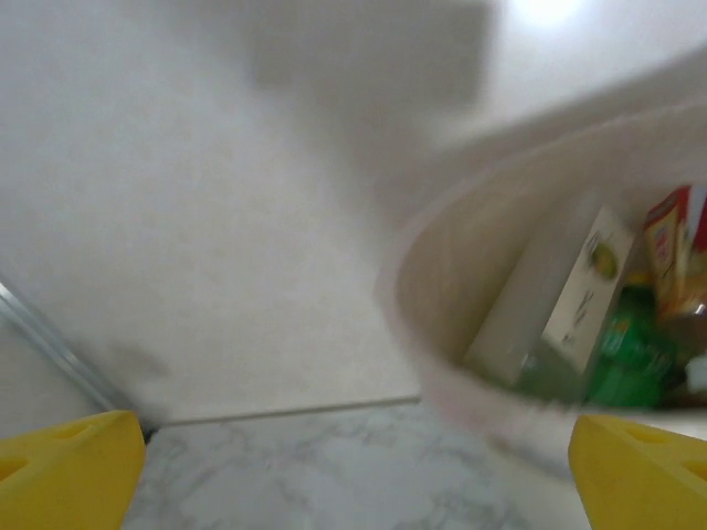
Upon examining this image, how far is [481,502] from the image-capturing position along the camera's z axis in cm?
44.0

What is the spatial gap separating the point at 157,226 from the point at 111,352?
1.125ft

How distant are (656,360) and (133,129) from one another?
0.510 meters

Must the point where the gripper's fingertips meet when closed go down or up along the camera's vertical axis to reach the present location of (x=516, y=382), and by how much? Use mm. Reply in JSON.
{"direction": "down", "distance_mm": 30}

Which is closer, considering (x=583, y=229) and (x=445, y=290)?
(x=583, y=229)

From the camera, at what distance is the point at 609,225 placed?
29.4cm

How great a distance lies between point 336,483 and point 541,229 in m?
0.405

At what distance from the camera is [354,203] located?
44.8 cm

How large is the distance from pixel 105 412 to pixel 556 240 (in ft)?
2.858

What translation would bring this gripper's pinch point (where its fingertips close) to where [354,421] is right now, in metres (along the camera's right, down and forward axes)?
(0.001, 0.181, 0.525)

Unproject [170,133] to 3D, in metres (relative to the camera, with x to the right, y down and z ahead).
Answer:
(-0.190, -0.142, 0.451)

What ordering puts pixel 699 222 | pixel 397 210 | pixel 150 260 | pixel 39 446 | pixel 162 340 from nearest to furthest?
pixel 39 446, pixel 699 222, pixel 397 210, pixel 150 260, pixel 162 340

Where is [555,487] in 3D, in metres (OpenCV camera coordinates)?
(0.089, 0.096, 0.189)

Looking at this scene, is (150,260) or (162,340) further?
(162,340)

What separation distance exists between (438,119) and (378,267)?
17.7cm

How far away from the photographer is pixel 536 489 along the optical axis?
207mm

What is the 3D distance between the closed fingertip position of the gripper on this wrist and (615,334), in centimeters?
24.5

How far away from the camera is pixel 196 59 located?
15.62 inches

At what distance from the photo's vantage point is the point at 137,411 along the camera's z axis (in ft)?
2.807

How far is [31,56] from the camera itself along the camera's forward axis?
440mm

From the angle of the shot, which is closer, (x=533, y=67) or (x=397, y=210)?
(x=533, y=67)

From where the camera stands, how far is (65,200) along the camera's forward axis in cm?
55.4

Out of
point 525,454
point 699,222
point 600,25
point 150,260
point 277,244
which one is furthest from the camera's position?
point 150,260

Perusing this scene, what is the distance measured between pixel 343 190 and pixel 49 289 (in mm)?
549

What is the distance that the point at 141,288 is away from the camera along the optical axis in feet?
2.036

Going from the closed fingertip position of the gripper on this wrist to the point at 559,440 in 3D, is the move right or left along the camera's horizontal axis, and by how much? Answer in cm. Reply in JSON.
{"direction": "right", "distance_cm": 7.2}

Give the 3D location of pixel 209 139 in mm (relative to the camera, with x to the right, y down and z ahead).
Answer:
(-148, -132, 445)
